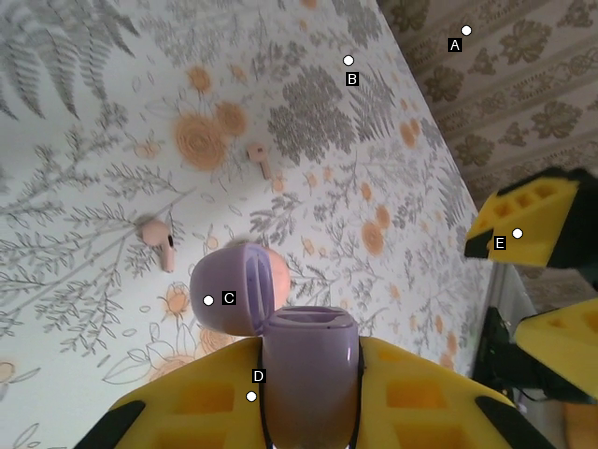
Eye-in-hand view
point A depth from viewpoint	61.0 cm
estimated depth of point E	20.3 cm
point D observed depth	6.5 cm
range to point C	8.0 cm
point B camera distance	47.6 cm
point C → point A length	70.1 cm
